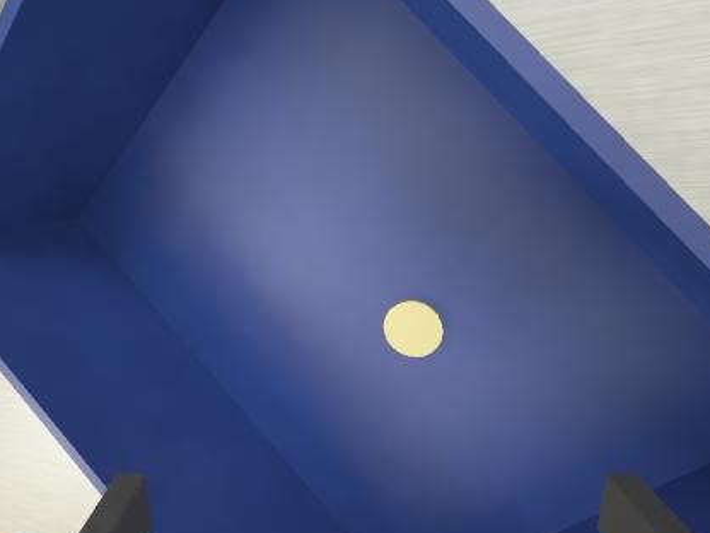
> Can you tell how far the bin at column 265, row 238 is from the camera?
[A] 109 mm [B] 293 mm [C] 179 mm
[C] 179 mm
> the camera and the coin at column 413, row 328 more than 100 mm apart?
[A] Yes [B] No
[A] Yes
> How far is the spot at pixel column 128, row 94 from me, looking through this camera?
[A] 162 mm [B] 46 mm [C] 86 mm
[A] 162 mm
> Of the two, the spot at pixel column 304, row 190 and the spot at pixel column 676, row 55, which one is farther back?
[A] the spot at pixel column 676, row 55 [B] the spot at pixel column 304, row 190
[B] the spot at pixel column 304, row 190
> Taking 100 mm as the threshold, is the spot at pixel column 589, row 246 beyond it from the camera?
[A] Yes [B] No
[A] Yes
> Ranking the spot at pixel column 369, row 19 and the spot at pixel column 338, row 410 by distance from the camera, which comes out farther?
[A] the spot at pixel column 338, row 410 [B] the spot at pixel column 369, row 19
[A] the spot at pixel column 338, row 410
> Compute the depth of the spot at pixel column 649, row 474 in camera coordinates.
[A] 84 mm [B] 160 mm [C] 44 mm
[B] 160 mm
